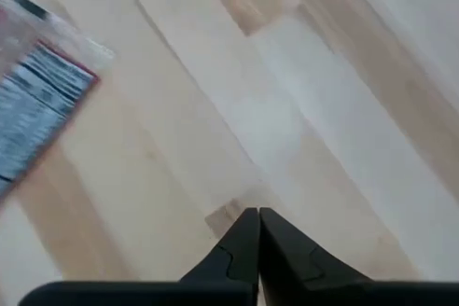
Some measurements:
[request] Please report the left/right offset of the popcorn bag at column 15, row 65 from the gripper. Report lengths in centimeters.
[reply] Best guess: 14.3 cm left.
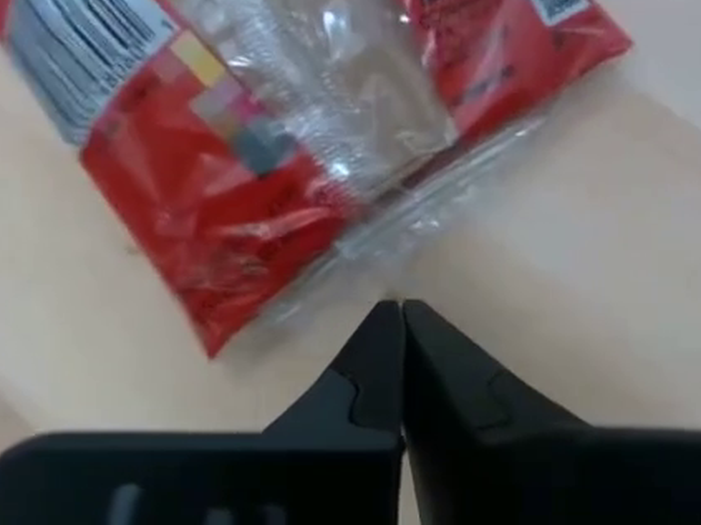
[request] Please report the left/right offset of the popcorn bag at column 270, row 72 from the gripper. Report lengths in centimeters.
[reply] Best guess: 2.5 cm left.
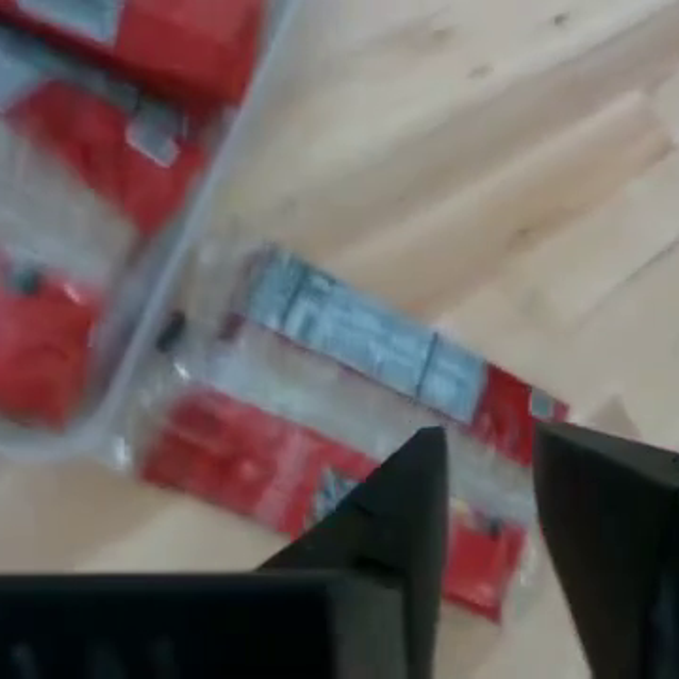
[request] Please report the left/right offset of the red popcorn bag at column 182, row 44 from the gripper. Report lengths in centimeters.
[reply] Best guess: 9.7 cm left.
